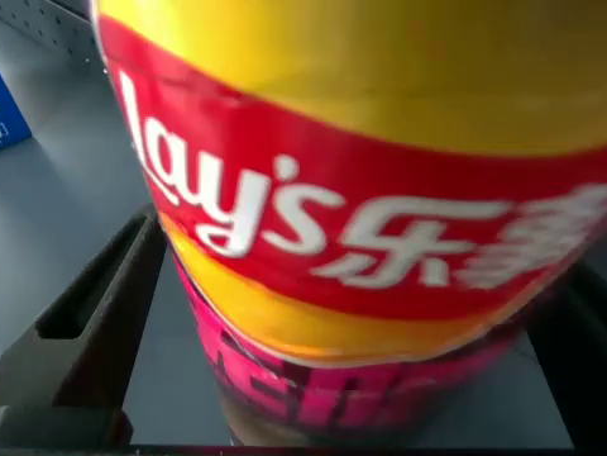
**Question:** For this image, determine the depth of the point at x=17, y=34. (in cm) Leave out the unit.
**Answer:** 42.3

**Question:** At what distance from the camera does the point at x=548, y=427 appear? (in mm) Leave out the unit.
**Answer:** 187

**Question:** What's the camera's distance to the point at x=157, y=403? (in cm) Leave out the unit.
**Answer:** 19.1

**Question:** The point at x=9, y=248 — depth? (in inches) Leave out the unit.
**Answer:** 9.8

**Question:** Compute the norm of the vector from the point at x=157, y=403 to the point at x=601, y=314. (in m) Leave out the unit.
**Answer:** 0.179

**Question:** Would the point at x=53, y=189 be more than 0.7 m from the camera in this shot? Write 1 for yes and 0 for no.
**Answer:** 0

